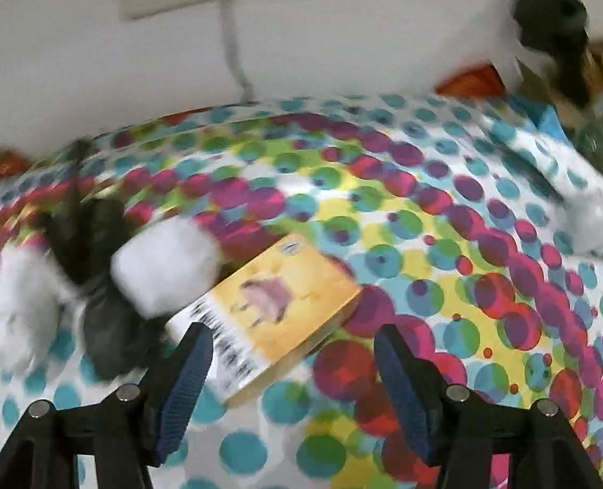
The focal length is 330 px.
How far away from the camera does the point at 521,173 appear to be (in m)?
0.243

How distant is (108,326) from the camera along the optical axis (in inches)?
5.25

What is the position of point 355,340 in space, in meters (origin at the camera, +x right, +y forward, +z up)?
(0.030, 0.172, -0.053)

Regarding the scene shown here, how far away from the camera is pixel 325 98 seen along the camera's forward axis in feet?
0.992

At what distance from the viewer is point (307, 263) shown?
165mm

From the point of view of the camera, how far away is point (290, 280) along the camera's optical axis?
0.160 metres

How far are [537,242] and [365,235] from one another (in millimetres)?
140

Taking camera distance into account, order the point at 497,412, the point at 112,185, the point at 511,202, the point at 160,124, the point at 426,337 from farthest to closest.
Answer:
1. the point at 160,124
2. the point at 112,185
3. the point at 511,202
4. the point at 426,337
5. the point at 497,412

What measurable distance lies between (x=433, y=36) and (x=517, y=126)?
5.02 inches

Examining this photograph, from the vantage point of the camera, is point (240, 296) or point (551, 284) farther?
point (551, 284)

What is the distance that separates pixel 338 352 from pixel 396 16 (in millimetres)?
287

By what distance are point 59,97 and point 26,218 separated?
0.131m

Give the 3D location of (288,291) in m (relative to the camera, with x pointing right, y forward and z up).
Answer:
(-0.006, 0.157, -0.023)

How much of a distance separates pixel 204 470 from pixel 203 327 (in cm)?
9.2

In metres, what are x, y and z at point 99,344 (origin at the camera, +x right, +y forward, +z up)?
(-0.097, 0.130, -0.049)

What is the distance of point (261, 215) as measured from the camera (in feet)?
0.728

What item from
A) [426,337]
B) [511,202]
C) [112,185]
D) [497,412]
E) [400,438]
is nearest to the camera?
[497,412]

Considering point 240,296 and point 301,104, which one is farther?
point 301,104

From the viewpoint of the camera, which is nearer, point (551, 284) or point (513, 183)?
point (551, 284)

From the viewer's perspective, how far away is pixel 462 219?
0.215 metres

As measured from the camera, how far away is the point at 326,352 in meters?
0.169

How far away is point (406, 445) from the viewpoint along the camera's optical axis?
0.451ft

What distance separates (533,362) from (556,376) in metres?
0.022
